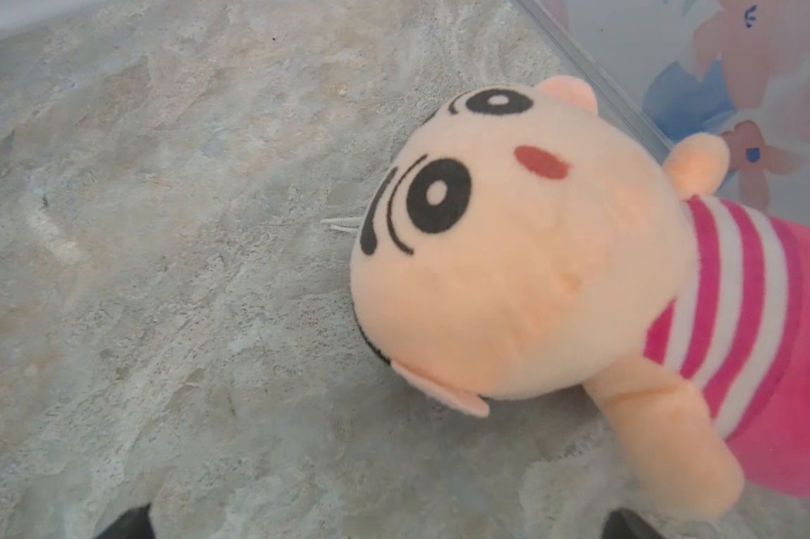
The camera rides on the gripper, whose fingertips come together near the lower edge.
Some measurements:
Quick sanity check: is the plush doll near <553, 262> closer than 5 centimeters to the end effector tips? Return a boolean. false
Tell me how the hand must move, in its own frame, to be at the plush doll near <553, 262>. 4.9 centimeters to the right, then 3.1 centimeters up, then 5.2 centimeters forward
